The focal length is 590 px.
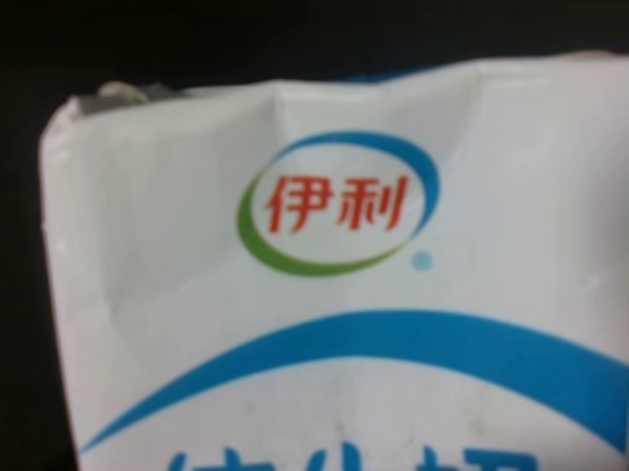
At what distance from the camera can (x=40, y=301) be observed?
16.1 centimetres

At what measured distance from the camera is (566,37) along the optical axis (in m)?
0.15

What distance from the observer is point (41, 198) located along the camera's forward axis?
156 mm

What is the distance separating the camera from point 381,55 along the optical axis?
0.15 m

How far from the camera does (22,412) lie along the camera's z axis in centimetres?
16.6

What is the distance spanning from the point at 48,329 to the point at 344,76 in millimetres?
104

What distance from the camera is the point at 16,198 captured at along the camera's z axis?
15.7 centimetres

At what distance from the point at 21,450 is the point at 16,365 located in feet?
0.08

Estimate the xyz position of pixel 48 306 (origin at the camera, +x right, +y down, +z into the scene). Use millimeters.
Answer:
(-71, 18, 161)

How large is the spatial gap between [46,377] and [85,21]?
0.10 meters

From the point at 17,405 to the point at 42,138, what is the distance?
0.244ft

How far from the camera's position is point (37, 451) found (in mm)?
168

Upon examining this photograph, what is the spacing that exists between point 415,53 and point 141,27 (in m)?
0.07

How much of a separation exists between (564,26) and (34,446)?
0.18 meters

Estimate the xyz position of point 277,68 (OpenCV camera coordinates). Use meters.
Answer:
(-0.009, -0.043, 0.148)

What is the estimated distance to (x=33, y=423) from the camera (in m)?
0.17

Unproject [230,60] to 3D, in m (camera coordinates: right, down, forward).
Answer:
(-0.020, -0.045, 0.148)

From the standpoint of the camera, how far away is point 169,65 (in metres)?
0.15
